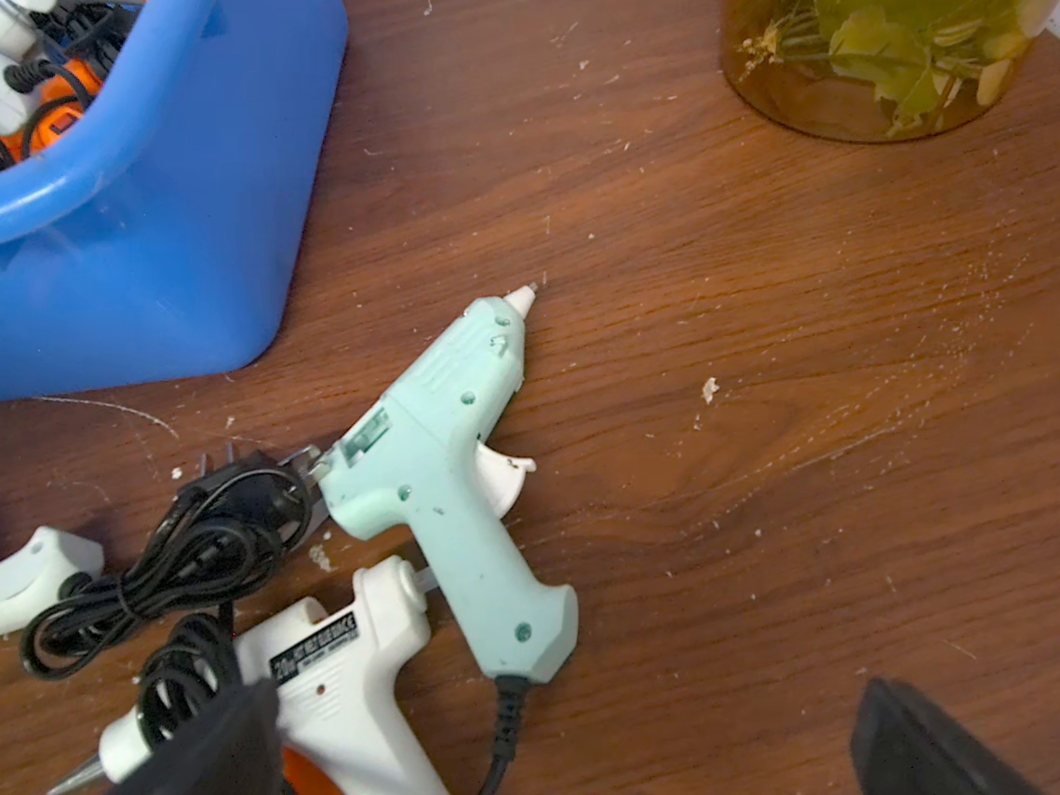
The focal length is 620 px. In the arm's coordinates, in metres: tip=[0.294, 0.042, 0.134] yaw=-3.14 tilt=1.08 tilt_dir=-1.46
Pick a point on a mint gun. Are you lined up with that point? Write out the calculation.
Mint gun: at (450, 481)
Where the gripper would land if it went straight down: (633, 783)
Gap right in the picture: about -0.054 m
Gap up in the picture: about 0.080 m
Picture right, in the arm's axes = (cos(yaw), sin(yaw)) = (cos(-3.14), sin(-3.14)) = (-1.000, -0.002)
Picture up, in the arm's axes = (-sin(yaw), cos(yaw)) = (0.002, -1.000)
Move = gap right * picture right + gap up * picture up = -0.054 * (-1.000, -0.002) + 0.080 * (0.002, -1.000) = (0.054, -0.080) m
Goal = tip + move = (0.294, 0.042) + (0.054, -0.080) = (0.348, -0.038) m
Length of the move = sqrt(0.054^2 + (-0.080)^2) = 0.097 m
Lined up (within 0.02 m)? 0.097 >= 0.02, so no
